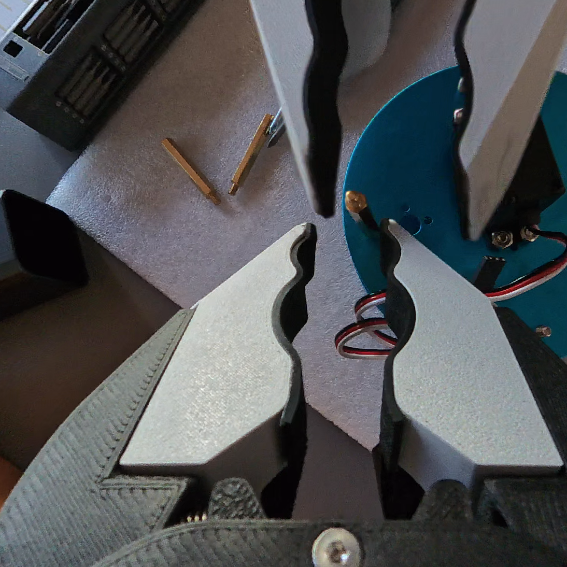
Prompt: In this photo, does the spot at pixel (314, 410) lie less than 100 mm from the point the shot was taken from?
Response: Nope

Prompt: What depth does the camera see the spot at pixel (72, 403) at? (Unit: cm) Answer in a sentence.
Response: The z-distance from the camera to the spot at pixel (72, 403) is 23 cm.

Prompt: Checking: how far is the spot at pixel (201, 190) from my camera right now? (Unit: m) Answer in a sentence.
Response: The camera sees the spot at pixel (201, 190) at a depth of 0.22 m.

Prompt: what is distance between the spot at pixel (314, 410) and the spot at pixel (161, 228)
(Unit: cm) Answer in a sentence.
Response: The distance from the spot at pixel (314, 410) to the spot at pixel (161, 228) is 12 cm.

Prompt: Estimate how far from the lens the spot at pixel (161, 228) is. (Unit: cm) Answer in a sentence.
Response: The spot at pixel (161, 228) is at a depth of 23 cm.

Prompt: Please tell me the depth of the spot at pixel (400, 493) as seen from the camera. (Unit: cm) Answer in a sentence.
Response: The depth of the spot at pixel (400, 493) is 18 cm.

